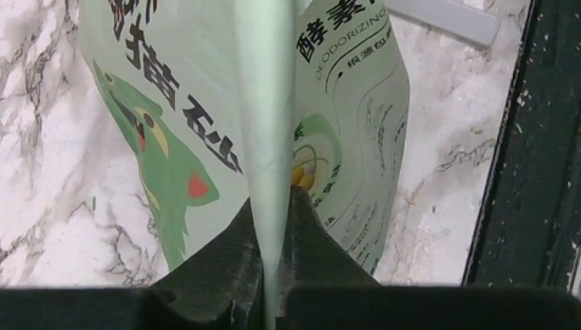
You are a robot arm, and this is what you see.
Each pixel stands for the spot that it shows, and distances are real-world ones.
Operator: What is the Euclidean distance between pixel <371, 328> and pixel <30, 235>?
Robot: They're about 36.6 cm apart.
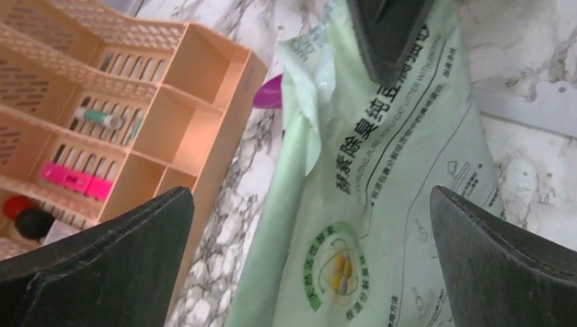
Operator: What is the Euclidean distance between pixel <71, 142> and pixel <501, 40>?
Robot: They're about 60.1 cm apart.
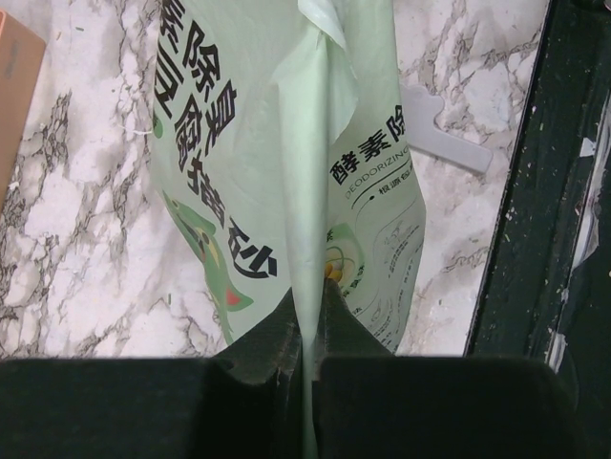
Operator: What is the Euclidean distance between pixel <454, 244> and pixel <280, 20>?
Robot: They're about 26.6 cm apart.
